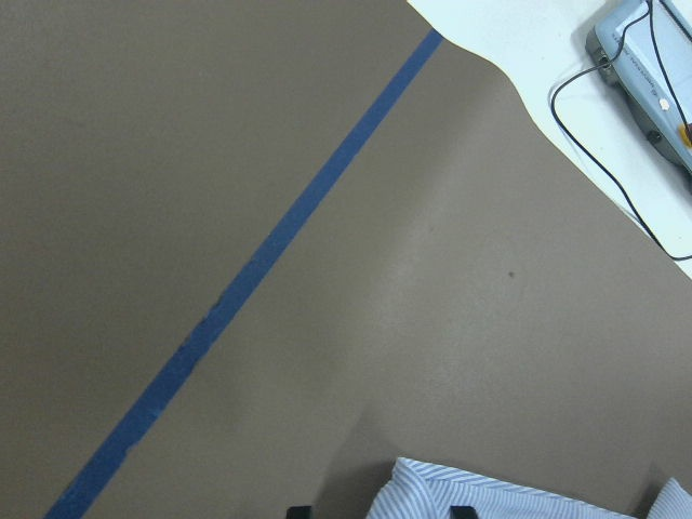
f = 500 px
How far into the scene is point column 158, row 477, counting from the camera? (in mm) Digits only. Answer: 184
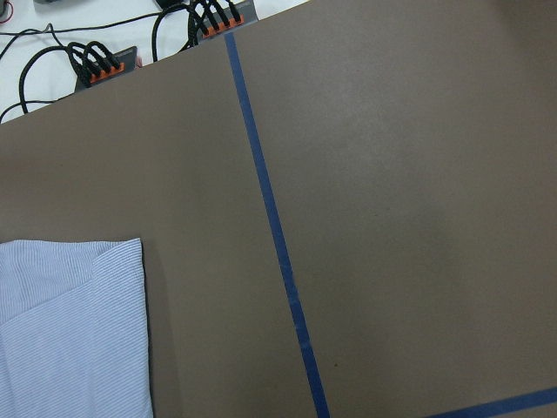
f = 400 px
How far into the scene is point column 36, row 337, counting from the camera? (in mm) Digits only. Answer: 397
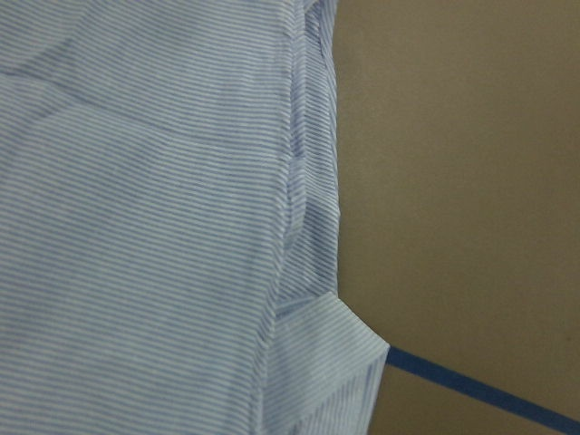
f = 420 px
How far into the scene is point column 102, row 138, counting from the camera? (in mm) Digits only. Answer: 190
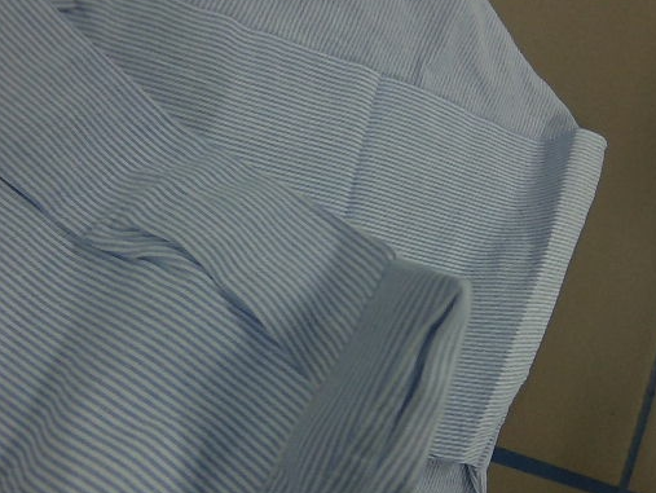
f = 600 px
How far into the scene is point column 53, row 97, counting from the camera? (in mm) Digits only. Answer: 228
